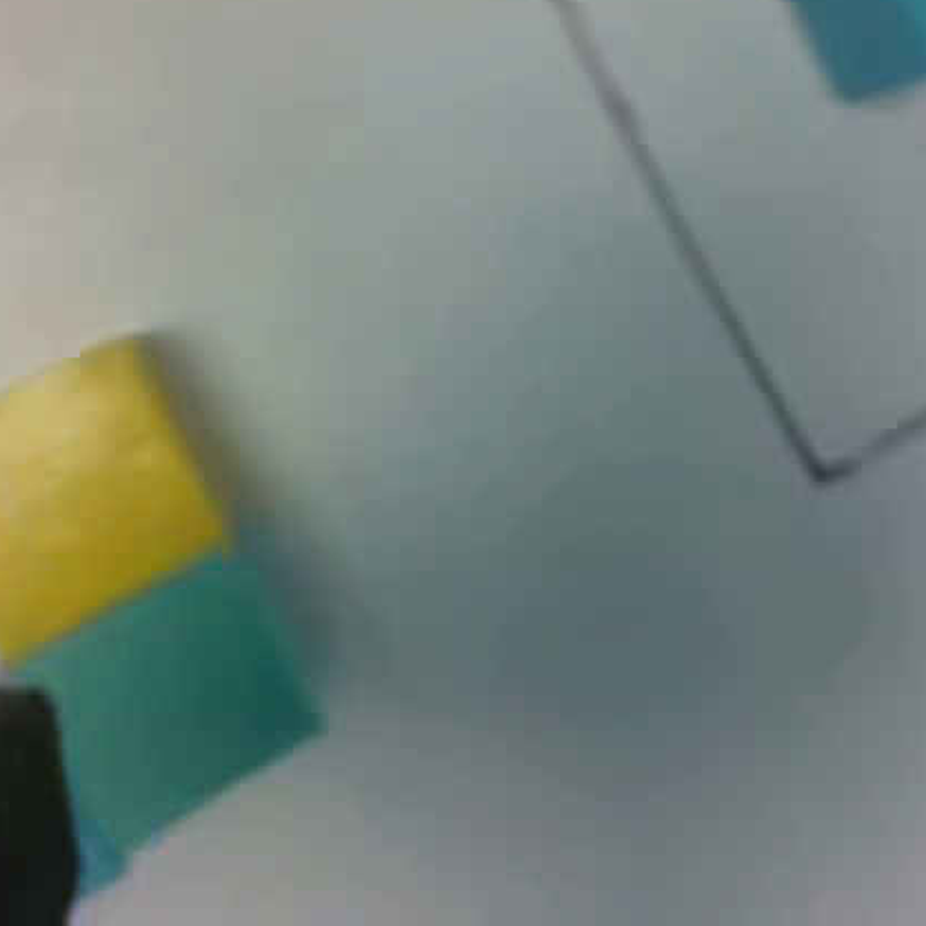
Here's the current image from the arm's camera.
Give the pixel coordinates of a yellow block.
Answer: column 58, row 489
